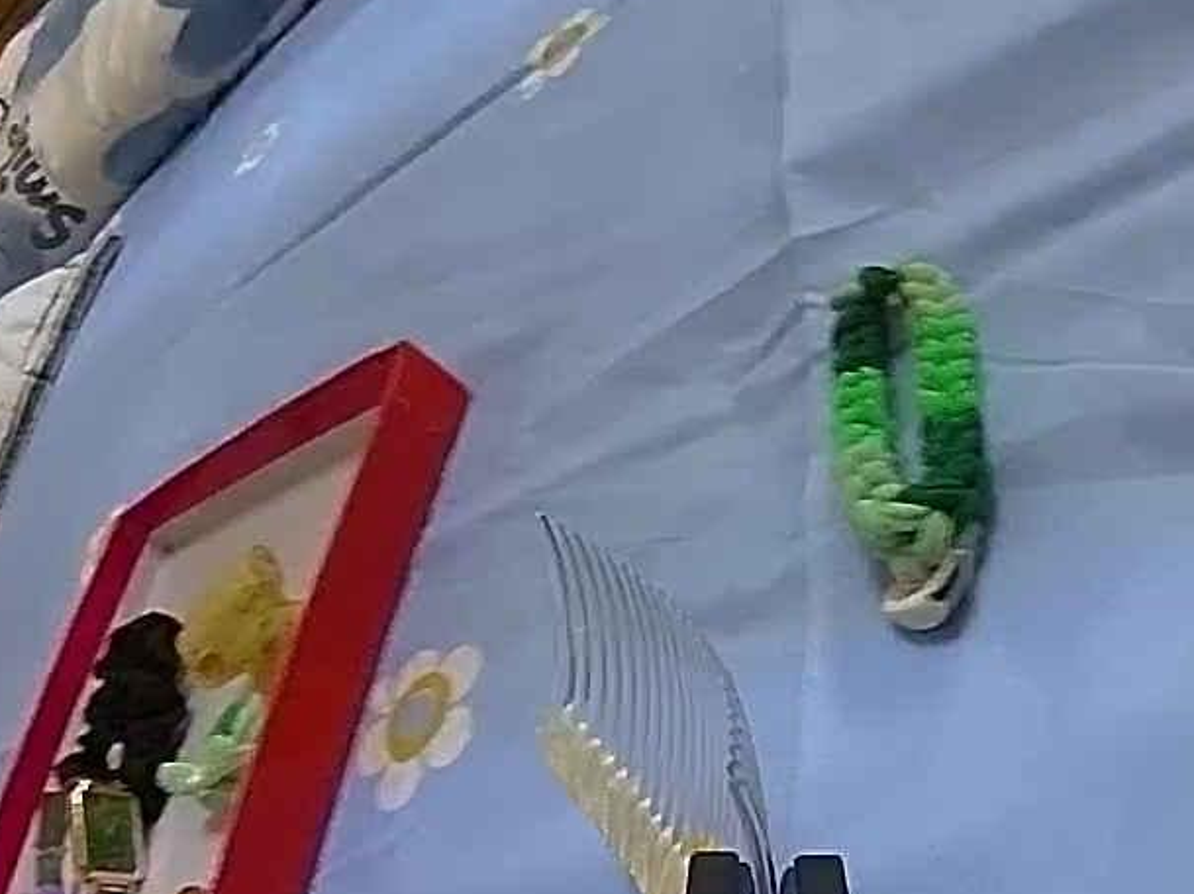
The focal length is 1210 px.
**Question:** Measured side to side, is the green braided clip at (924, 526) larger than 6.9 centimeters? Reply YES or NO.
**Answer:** NO

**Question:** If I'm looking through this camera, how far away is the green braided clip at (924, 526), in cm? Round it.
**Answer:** The camera is 20 centimeters from the green braided clip at (924, 526).

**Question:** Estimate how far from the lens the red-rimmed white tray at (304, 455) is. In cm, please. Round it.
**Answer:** Roughly 40 centimeters.

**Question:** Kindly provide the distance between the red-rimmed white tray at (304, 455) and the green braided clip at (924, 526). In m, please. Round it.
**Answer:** Roughly 0.28 meters in a straight line.

